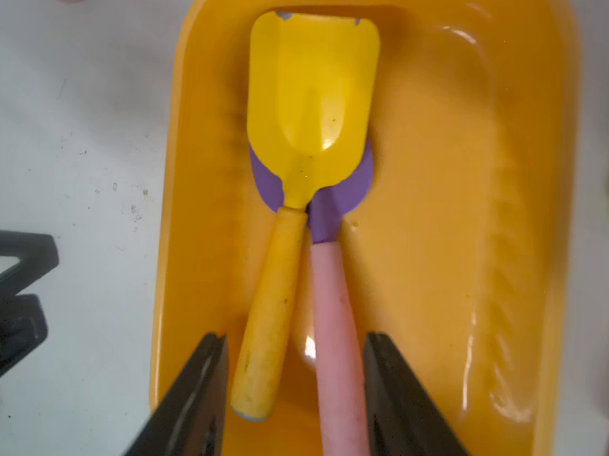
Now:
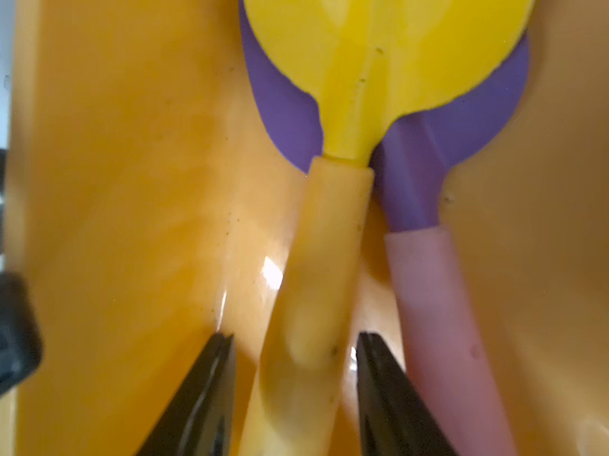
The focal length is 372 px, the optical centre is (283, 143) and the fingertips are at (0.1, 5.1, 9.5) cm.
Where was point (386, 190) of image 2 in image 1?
[311, 224]
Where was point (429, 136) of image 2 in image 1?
[334, 199]
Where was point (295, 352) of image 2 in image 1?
[269, 301]
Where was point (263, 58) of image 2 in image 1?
[257, 160]
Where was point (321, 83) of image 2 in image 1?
[284, 172]
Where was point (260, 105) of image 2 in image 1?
[256, 181]
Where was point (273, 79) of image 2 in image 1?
[262, 169]
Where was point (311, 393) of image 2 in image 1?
[273, 321]
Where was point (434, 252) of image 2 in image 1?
[329, 253]
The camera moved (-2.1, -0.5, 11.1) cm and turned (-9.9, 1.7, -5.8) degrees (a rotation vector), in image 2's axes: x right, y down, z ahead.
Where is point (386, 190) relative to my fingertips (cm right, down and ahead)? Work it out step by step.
Match in image 1: (311, 224)
Lens distortion: small
Corrected for the turn = (311, 224) rotated by (9.9, -1.7, 5.8) degrees = (294, 160)
Shift in x = 294 - 386 = -92 px
Pixels from centre = 294 - 283 = 11 px
Depth = (focal length * move right - pixels from centre * move ahead) / shift = (372 * (-2.1) - 11 * 11.1) / (-92) = (-781.2 - 122.1) / (-92) = -903.3 / (-92) = 9.8 cm
Right of the camera = (x - centre x) * depth / focal length = (386 - 283) * 9.8 / 372 = 2.7 cm
Down from the camera = (y - centre y) * depth / focal length = (190 - 143) * 9.8 / 372 = 1.2 cm
Offset = (right, down, depth) - fingertips = (2.7, 1.2, 9.8) - (0.1, 5.1, 9.5) = (2.6, -3.9, 0.3) cm
Would the fingertips close on that exact spot? no
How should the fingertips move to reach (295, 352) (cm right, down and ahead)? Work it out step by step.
Match in image 1: (269, 301)
Lens distortion: small
Corrected for the turn = (269, 301) rotated by (9.9, -1.7, 5.8) degrees = (247, 227)
Shift in y = 227 - 352 = -125 px
Pixels from centre = 227 - 143 = 84 px
Depth = (focal length * move down - pixels from centre * move ahead) / shift = (372 * (-0.5) - 84 * 11.1) / (-125) = (-186 - 932.4) / (-125) = -1118.4 / (-125) = 8.9 cm
Right of the camera: about 0.3 cm
Down from the camera: about 4.7 cm
Offset = (right, down, depth) - fingertips = (0.3, 4.7, 8.9) - (0.1, 5.1, 9.5) = (0.2, -0.4, -0.6) cm
Would the fingertips close on that exact spot? yes
